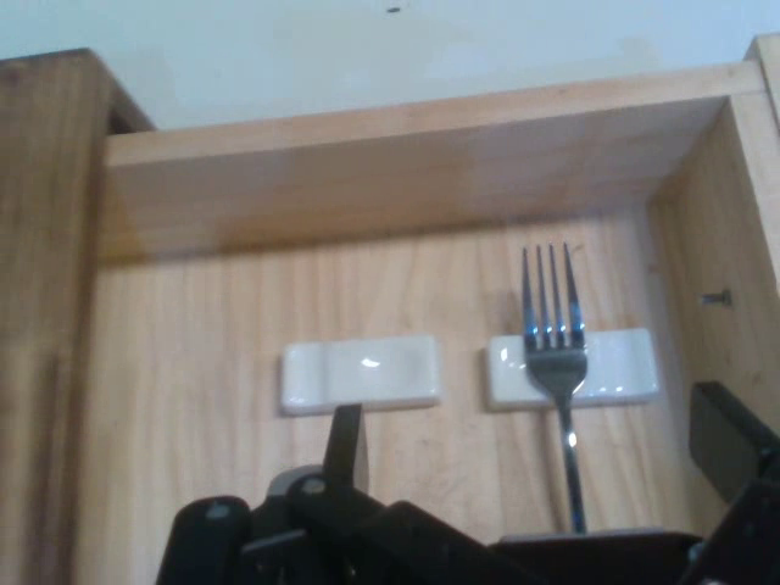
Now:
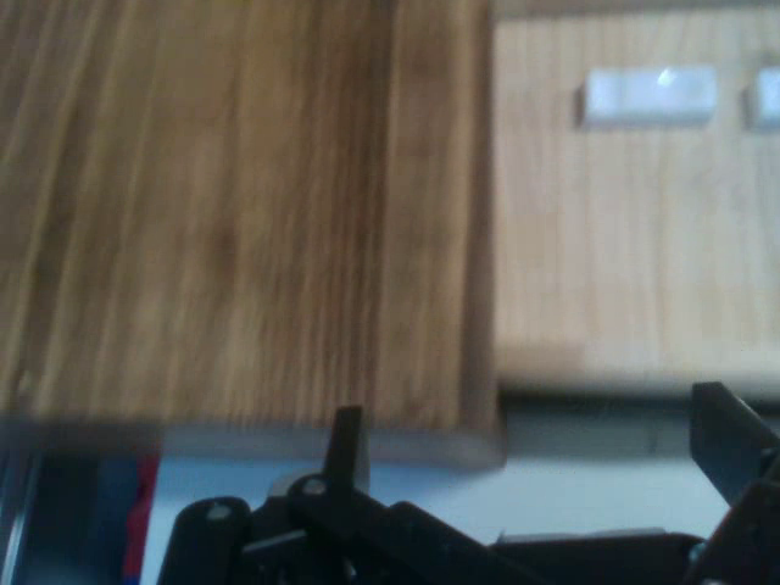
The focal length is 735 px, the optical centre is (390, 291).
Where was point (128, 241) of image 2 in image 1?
out of view
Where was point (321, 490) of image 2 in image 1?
on the gripper
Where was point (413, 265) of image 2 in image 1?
out of view
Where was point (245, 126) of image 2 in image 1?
out of view
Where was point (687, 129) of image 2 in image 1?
[414, 409]
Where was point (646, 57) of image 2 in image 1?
[366, 307]
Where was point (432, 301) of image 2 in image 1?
out of view
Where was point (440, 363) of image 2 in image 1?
out of view
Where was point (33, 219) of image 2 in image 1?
out of view
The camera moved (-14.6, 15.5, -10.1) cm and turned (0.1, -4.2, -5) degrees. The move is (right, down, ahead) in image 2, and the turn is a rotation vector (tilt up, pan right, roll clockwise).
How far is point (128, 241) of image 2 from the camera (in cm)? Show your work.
Match in image 1: out of view, so can't triangulate
Depth: about 34.1 cm
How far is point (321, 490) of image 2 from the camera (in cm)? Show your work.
Match in image 1: it moves with the camera, so can't triangulate
Depth: about 12.5 cm
